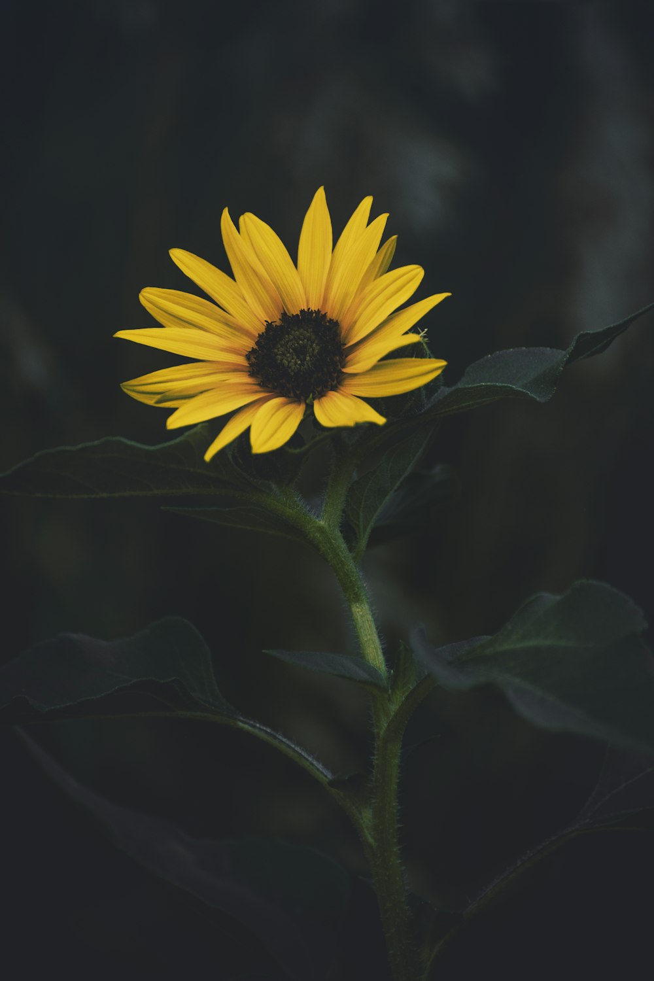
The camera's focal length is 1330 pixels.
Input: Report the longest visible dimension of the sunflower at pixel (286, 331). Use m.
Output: The estimated length of the sunflower at pixel (286, 331) is 0.088 meters.
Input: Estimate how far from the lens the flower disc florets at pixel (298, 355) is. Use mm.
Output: The flower disc florets at pixel (298, 355) has a depth from the camera of 342 millimeters.
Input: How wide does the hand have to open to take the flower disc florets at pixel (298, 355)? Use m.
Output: The breadth of the flower disc florets at pixel (298, 355) is about 0.025 meters.
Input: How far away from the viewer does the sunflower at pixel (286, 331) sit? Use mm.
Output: From the viewpoint of this photo, the sunflower at pixel (286, 331) is 356 millimeters away.
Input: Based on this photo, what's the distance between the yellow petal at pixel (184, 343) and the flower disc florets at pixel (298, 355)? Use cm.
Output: The distance from the yellow petal at pixel (184, 343) to the flower disc florets at pixel (298, 355) is 3.1 centimeters.
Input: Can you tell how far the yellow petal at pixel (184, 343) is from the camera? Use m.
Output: The camera is separated from the yellow petal at pixel (184, 343) by 0.350 meters.
